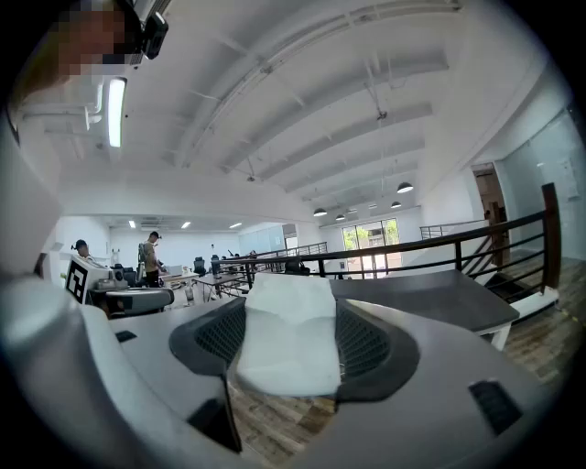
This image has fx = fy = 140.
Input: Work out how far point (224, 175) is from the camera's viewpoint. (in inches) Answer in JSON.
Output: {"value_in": 165.1}
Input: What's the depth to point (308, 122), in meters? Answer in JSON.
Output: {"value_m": 2.855}
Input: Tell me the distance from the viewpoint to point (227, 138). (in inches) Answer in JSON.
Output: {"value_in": 114.2}
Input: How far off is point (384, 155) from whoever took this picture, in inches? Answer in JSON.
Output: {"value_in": 162.6}
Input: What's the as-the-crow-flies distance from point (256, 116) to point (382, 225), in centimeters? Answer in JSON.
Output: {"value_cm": 804.1}
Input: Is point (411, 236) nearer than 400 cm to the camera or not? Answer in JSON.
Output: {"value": false}
